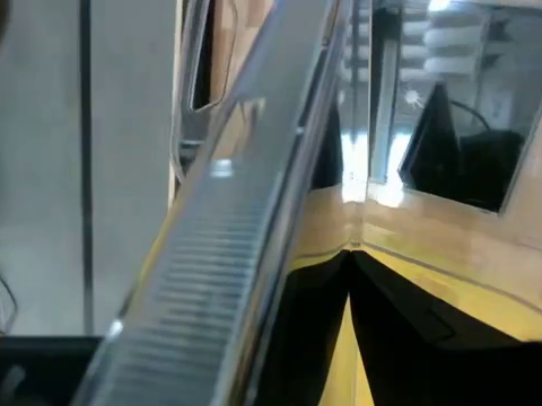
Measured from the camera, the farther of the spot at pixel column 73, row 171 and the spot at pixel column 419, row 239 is the spot at pixel column 73, row 171.
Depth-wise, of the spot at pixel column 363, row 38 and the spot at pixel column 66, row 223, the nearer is the spot at pixel column 363, row 38.
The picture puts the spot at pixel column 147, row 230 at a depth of 153 centimeters.
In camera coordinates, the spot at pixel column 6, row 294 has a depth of 218 centimeters.
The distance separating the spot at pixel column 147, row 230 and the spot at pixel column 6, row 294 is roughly 129 centimeters.
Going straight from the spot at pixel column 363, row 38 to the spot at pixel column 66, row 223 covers 190 centimeters.
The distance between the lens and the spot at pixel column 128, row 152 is 154 centimeters.
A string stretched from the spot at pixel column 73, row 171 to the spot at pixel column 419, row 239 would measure 181 centimeters.
